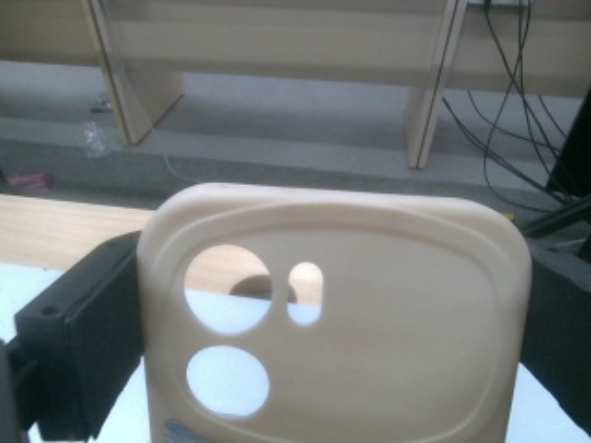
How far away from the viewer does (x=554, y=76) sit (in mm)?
1263

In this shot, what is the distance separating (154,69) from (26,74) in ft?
4.510

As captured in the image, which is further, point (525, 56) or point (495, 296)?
point (525, 56)

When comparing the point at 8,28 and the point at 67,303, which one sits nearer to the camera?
the point at 67,303

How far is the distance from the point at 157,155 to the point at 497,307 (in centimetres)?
174.1

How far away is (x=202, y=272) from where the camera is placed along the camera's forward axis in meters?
0.295

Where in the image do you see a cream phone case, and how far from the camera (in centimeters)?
(375,368), 8.5 centimeters

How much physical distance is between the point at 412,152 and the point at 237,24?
80.2cm

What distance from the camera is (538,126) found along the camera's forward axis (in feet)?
5.008

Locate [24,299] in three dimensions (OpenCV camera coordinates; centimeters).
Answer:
(-17.9, 5.2, 26.0)

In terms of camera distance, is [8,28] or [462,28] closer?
[462,28]

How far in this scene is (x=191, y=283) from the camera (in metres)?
0.283

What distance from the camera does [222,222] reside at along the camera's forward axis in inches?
3.15

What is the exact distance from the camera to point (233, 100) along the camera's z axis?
2.124 metres

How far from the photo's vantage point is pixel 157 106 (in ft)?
6.122

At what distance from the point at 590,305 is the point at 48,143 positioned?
2061 millimetres

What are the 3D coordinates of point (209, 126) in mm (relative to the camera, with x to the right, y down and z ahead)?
(-408, -451, 1895)

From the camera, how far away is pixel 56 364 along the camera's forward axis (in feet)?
0.208
